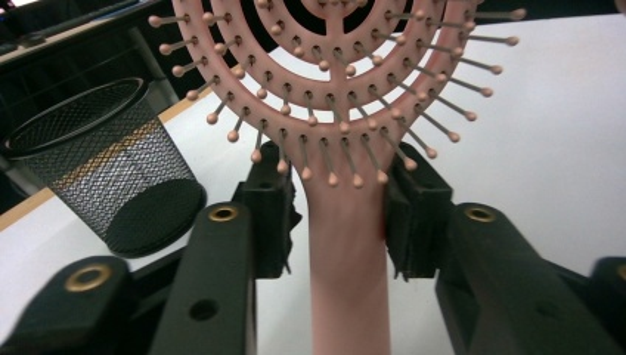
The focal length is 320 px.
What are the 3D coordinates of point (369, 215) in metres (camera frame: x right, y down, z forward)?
(0.016, 0.011, 0.092)

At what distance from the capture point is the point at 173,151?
231 millimetres

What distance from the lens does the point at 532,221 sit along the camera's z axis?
173mm

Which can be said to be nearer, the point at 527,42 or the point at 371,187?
the point at 371,187

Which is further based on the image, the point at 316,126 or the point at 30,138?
the point at 30,138

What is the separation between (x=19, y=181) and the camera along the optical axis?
50.56 inches

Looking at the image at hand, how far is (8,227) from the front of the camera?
0.319 metres

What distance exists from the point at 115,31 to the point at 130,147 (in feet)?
3.496

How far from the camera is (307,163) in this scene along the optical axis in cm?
9.2

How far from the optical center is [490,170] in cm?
20.9

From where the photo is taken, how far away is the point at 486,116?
25.5 cm

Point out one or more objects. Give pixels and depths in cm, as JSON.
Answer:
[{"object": "brush handle", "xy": [347, 250], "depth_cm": 9.3}]

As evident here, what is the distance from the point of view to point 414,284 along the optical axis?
0.530 ft

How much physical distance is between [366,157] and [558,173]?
16.9 centimetres

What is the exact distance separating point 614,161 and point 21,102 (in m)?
1.823

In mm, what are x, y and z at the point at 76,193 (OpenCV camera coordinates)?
(-149, 10, 200)

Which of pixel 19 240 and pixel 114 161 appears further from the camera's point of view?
pixel 19 240

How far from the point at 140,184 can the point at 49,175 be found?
48 millimetres
